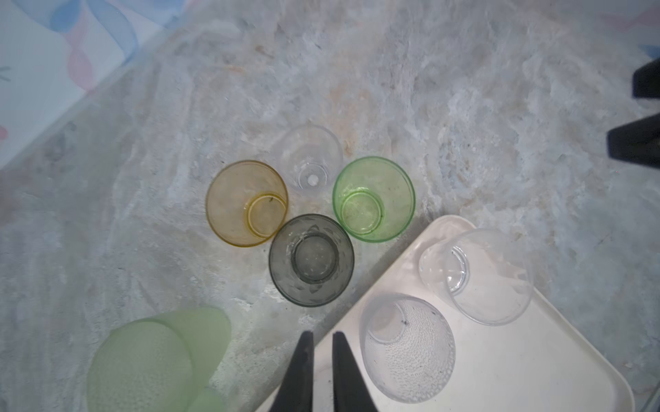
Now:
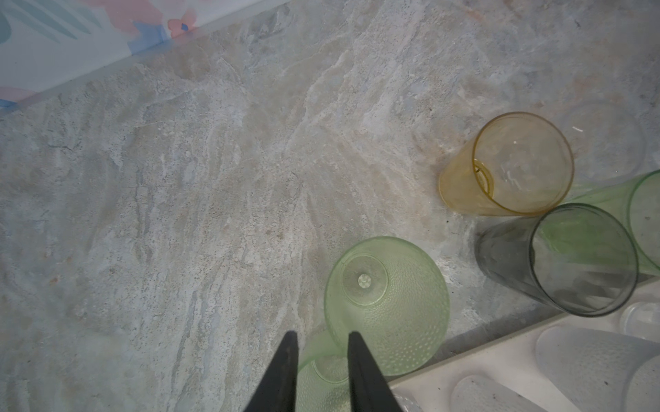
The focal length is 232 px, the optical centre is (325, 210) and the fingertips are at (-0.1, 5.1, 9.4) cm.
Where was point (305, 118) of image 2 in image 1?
[116, 215]
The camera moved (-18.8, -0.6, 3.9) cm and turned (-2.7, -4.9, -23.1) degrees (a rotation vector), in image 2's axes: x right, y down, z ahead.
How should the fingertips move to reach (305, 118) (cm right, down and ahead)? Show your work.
Same point in image 1: (116, 215)
Lens distortion: small
With the camera's turn undone = (116, 215) rotated by (2.7, 4.9, 23.1) degrees = (163, 131)
Disparity in x = 163 - 305 = -142 px
Pixels from centre = 163 - 325 = -162 px
Depth = (focal length * move right - pixels from centre * move ahead) / disparity = (232 * (-18.8) - (-162) * 3.9) / (-142) = (-4361.6 - (-631.8)) / (-142) = -3729.8 / (-142) = 26.3 cm
Right of the camera: about -2.3 cm
Down from the camera: about -9.7 cm
Offset = (right, down, depth) - fingertips = (-2.3, -9.7, 26.3) - (-0.1, 5.1, 9.4) = (-2.2, -14.8, 16.9) cm
Between the fingers? no
